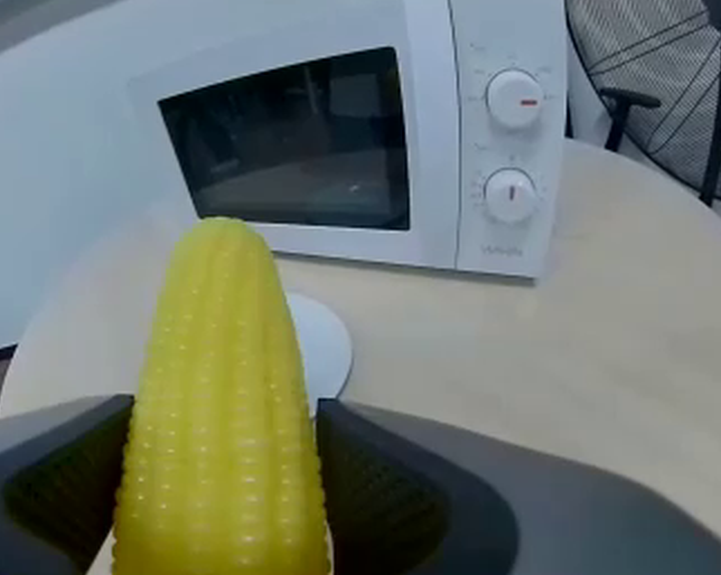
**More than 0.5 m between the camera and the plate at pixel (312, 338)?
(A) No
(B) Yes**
A

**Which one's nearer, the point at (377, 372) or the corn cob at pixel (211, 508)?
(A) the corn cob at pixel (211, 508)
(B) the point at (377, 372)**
A

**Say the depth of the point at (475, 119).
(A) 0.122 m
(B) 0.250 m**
B

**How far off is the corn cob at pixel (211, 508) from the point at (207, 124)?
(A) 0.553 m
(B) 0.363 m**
B

